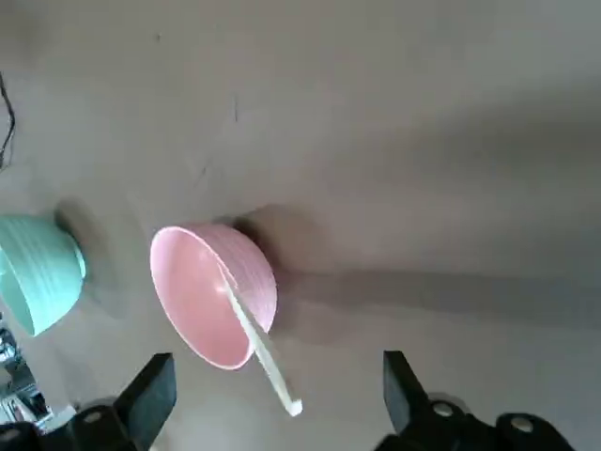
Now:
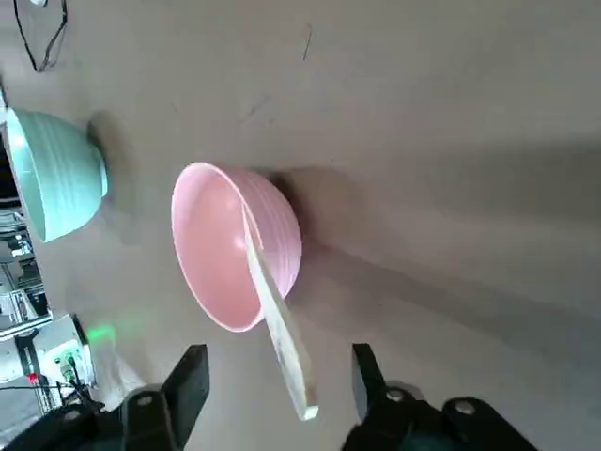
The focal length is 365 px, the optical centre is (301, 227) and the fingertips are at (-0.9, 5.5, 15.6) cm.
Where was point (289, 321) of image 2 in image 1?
[268, 343]
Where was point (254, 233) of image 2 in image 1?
[228, 277]
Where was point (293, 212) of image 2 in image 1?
[260, 250]
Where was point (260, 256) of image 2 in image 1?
[237, 295]
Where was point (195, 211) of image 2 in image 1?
[173, 271]
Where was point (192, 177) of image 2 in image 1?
[163, 241]
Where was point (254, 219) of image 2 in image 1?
[225, 265]
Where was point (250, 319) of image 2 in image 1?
[243, 355]
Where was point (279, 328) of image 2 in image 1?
[262, 352]
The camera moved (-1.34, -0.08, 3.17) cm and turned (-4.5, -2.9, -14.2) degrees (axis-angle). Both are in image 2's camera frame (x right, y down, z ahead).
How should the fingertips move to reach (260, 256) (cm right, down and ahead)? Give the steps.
In image 1: (237, 295)
Lens distortion: small
With the camera's turn undone = (237, 295) rotated by (4.5, 2.9, 14.2) degrees = (245, 250)
Parallax in x = 245 - 260 = -15 px
Pixels from centre = 245 - 301 = -56 px
Depth = (focal length * move right - pixels from centre * move ahead) / parallax = (365 * (-1.34) - (-56) * 3.17) / (-15) = (-489.1 - (-177.52)) / (-15) = -311.58 / (-15) = 20.8 cm
Right of the camera = (x - centre x) * depth / focal length = (260 - 301) * 20.8 / 365 = -2.3 cm
Down from the camera = (y - centre y) * depth / focal length = (256 - 227) * 20.8 / 365 = 1.7 cm
From the fingertips = (right, down, depth) - fingertips = (-2.3, 1.7, 20.8) - (-0.9, 5.5, 15.6) = (-1.4, -3.8, 5.2) cm
Between the fingers? no
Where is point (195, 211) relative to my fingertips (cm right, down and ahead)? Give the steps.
In image 1: (173, 271)
Lens distortion: small
With the camera's turn undone = (173, 271) rotated by (4.5, 2.9, 14.2) degrees = (190, 212)
Parallax in x = 190 - 195 = -5 px, too small to triangulate
Depth by eye ~ 29.0 cm
Right of the camera = (x - centre x) * depth / focal length = (195 - 301) * 29.0 / 365 = -8.4 cm
Down from the camera = (y - centre y) * depth / focal length = (211 - 227) * 29.0 / 365 = -1.3 cm
From the fingertips = (right, down, depth) - fingertips = (-8.4, -1.3, 29.0) - (-0.9, 5.5, 15.6) = (-7.5, -6.8, 13.4) cm
Between the fingers? no
